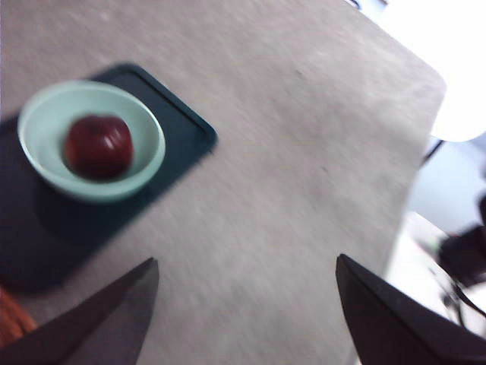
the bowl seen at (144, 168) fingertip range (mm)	251
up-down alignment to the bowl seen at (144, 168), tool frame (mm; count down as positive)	36
